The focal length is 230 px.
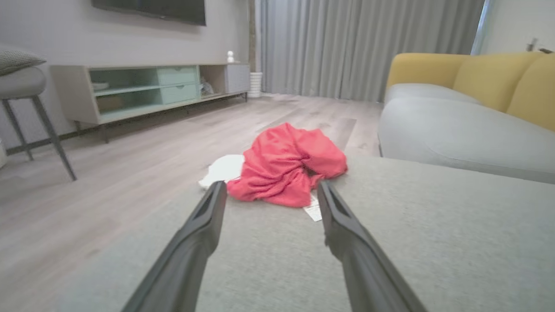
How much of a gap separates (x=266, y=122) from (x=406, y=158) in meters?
1.56

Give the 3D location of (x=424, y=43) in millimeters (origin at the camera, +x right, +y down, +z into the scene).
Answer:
(1991, -1519, 3142)

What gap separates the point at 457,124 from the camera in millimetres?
796

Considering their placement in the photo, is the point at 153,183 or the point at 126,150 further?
the point at 126,150

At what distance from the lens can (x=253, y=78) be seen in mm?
3354

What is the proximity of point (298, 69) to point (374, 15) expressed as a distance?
1.28 metres

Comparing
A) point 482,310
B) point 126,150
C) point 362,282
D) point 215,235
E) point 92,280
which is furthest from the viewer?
point 126,150

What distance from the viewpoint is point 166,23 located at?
2.20 m

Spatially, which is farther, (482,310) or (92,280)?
(92,280)

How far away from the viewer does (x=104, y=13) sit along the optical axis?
5.485ft

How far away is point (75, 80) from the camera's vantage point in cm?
137.5

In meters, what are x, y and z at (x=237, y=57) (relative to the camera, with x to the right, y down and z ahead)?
(-0.580, -1.428, 3.372)

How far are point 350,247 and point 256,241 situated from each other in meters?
0.18

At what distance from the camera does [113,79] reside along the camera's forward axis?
179.3cm

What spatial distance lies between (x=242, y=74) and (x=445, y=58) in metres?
2.25

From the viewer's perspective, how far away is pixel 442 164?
0.61 metres

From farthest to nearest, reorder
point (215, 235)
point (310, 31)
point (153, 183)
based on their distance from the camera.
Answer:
1. point (310, 31)
2. point (153, 183)
3. point (215, 235)

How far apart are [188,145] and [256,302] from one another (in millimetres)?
1514

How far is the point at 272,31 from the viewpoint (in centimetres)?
382.4

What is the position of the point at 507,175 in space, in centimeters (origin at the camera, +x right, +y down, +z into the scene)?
(56.9, 4.7, 55.1)

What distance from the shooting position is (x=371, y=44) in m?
3.38

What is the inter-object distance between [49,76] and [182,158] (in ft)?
3.60
